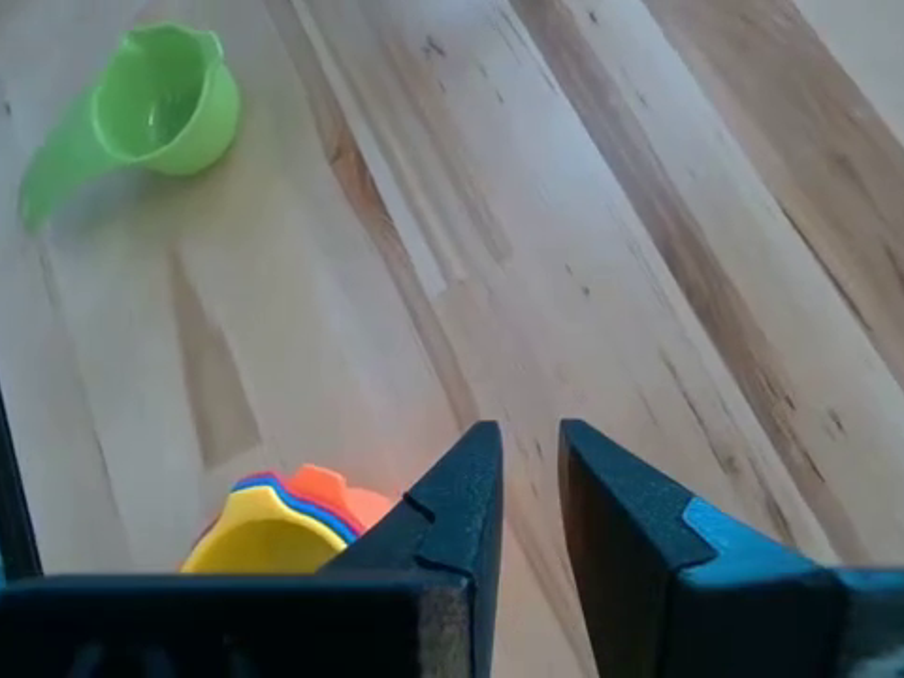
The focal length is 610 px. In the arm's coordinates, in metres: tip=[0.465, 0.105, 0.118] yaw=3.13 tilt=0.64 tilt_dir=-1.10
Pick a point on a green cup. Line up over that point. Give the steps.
Green cup: pixel (153, 119)
Spot straight below the gripper: (617, 454)
Gap right in the picture: about -0.215 m
Gap up in the picture: about 0.164 m
Picture right, in the arm's axes = (cos(yaw), sin(yaw)) = (cos(3.13), sin(3.13)) = (-1.000, 0.012)
Picture up, in the arm's axes = (-sin(yaw), cos(yaw)) = (-0.012, -1.000)
Move = gap right * picture right + gap up * picture up = -0.215 * (-1.000, 0.012) + 0.164 * (-0.012, -1.000) = (0.213, -0.167) m
Goal = tip + move = (0.465, 0.105) + (0.213, -0.167) = (0.678, -0.062) m
Length of the move = sqrt(0.213^2 + (-0.167)^2) = 0.271 m
Lined up before the move (within 0.02 m)? 0.271 >= 0.02, so no
